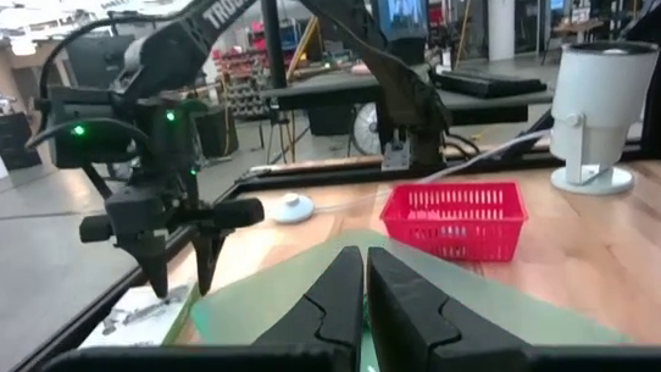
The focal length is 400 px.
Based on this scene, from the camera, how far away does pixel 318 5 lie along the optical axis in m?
0.525

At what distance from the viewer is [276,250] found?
1.716 feet

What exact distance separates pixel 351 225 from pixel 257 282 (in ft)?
0.820

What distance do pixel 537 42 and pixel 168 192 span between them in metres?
3.511

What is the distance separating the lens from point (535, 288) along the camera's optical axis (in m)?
0.372

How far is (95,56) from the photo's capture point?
11.195ft

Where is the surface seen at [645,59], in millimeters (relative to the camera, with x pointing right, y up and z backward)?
(389, 156, -488)

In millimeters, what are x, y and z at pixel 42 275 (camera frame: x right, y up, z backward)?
(-1734, -535, -2325)

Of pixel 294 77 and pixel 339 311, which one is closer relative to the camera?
pixel 339 311

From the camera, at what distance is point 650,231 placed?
1.446 feet

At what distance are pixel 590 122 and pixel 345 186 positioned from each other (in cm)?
39.1

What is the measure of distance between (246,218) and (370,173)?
0.370m

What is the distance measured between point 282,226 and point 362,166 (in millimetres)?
256

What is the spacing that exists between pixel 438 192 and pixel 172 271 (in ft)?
1.194

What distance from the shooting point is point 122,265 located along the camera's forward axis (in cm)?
230.7

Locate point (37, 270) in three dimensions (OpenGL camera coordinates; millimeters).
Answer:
(-1823, -523, -2403)

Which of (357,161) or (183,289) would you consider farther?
(357,161)

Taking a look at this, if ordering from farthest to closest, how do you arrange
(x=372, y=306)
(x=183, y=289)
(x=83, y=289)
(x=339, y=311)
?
(x=83, y=289)
(x=183, y=289)
(x=372, y=306)
(x=339, y=311)

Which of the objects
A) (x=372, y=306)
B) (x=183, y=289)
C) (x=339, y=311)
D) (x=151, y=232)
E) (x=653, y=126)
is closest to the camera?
(x=339, y=311)

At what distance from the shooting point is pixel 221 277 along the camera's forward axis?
0.475m

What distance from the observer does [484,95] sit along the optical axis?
3.425 feet

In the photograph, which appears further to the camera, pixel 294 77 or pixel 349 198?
pixel 294 77

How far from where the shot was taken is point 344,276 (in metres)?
0.084
